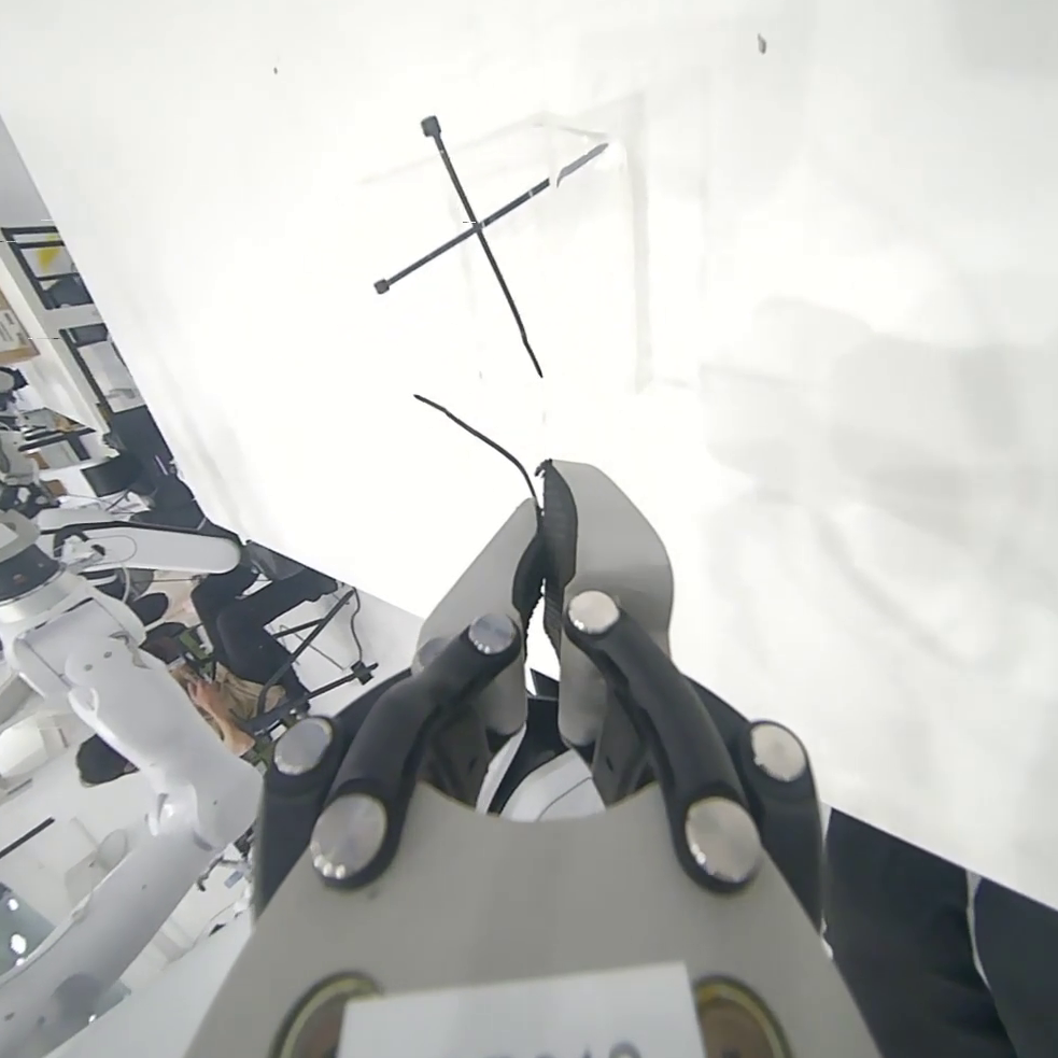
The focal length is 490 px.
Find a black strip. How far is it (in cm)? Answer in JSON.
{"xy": [44, 824], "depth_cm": 404.6}
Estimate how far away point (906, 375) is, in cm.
14.2
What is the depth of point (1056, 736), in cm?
15.7
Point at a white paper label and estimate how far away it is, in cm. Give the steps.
Position in the image: (618, 1033)
Edge pixels: (341, 1031), (699, 1031)
Size in the image = 699 - 341 = 358 px
Physical size ~ 3.3 cm
Depth = focal length * physical size / size in the image = 490 * 3.3 / 358 = 4.5 cm
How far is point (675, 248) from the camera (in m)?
0.167
